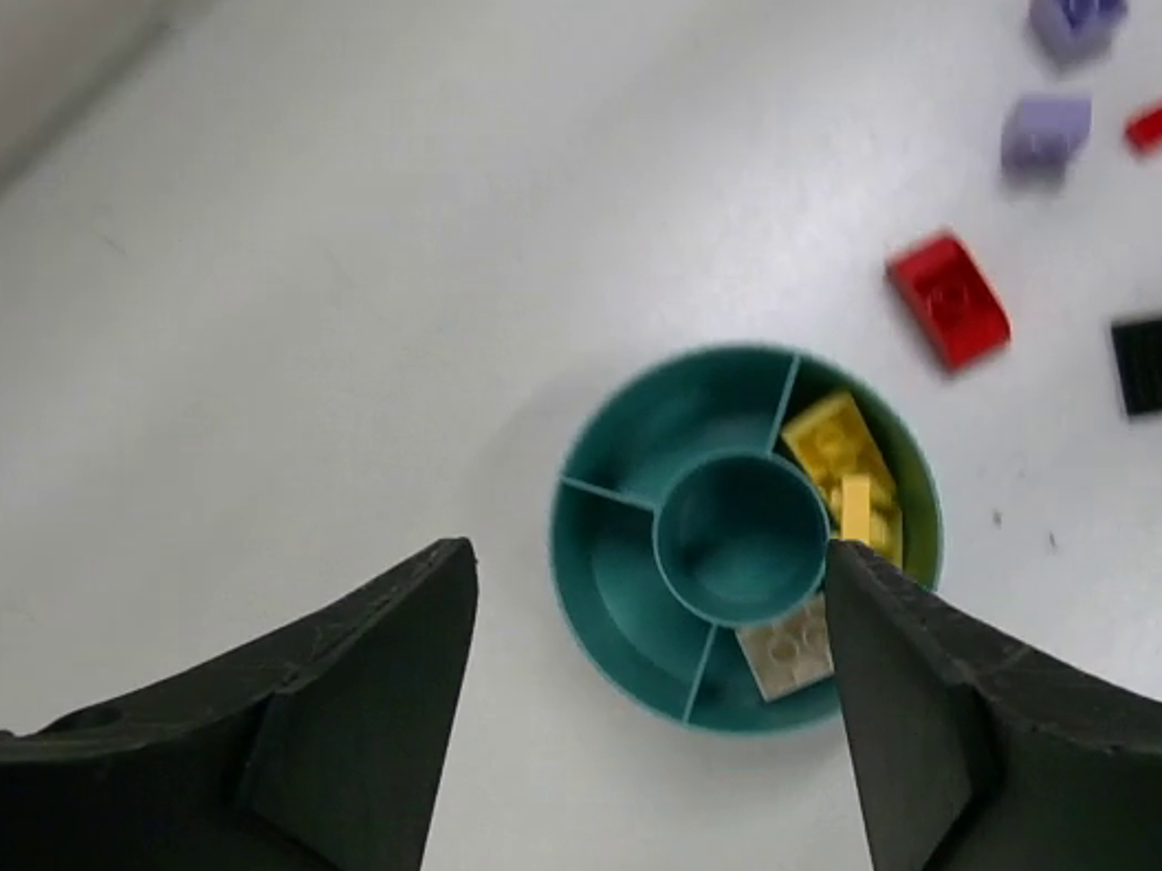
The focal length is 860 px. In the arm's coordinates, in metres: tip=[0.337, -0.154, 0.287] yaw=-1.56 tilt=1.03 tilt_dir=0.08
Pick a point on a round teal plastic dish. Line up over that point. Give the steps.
Round teal plastic dish: pixel (722, 544)
Where the gripper would land: (721, 571)
Offset right in the image ≈ 0.001 m
Offset up in the image ≈ 0.012 m
Image right, in the arm's axes = (cos(yaw), sin(yaw)) = (cos(-1.56), sin(-1.56)) = (0.011, -1.000)
Image up, in the arm's axes = (-sin(yaw), cos(yaw)) = (1.000, 0.011)
Move = offset right × image right + offset up × image up = 0.001 × (0.011, -1.000) + 0.012 × (1.000, 0.011) = (0.012, -0.001) m
Target = tip + move = (0.337, -0.154) + (0.012, -0.001) = (0.349, -0.155) m
Length of the move = √(0.012² + (-0.001)²) = 0.012 m
Lined up to begin with (within 0.02 m)? 0.012 < 0.02, so yes
